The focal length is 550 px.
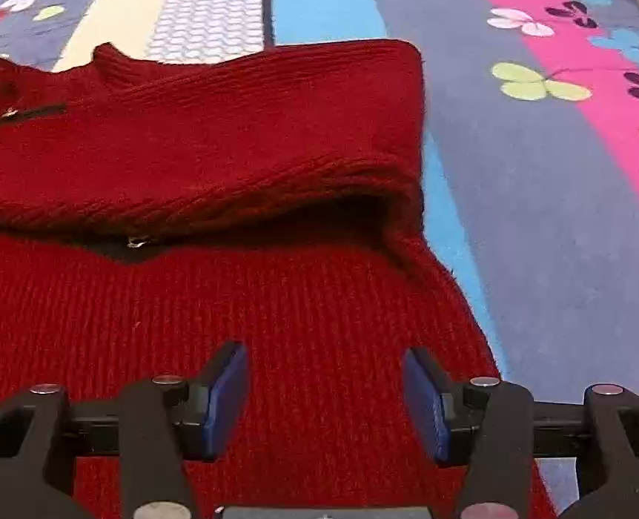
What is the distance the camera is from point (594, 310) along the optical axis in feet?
0.84

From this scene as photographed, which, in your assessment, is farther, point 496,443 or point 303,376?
point 303,376

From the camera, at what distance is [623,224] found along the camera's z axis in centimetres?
29.4

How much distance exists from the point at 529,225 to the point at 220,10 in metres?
0.36

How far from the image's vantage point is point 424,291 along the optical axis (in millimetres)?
247

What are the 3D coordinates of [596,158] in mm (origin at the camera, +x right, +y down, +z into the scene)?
(184, -65, 333)

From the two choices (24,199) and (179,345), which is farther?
(24,199)

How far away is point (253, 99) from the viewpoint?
1.098 feet

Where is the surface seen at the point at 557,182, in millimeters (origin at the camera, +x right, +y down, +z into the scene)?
(146, -46, 318)

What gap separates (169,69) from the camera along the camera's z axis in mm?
383

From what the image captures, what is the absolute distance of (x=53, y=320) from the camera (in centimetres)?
25.2

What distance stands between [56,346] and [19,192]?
11.2cm

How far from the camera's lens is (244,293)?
258 millimetres

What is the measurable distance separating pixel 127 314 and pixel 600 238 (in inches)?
10.02

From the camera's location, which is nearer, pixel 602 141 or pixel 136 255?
pixel 136 255

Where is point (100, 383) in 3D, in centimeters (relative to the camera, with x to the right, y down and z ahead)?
(-9.6, 5.6, 22.8)

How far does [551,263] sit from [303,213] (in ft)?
0.44

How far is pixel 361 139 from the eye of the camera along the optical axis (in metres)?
0.29

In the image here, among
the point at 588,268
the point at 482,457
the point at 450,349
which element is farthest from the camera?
the point at 588,268

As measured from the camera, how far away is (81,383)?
0.23 meters

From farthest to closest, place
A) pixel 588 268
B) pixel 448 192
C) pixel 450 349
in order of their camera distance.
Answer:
pixel 448 192 > pixel 588 268 > pixel 450 349

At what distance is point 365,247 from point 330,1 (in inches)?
13.03

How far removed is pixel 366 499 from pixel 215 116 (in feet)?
0.78
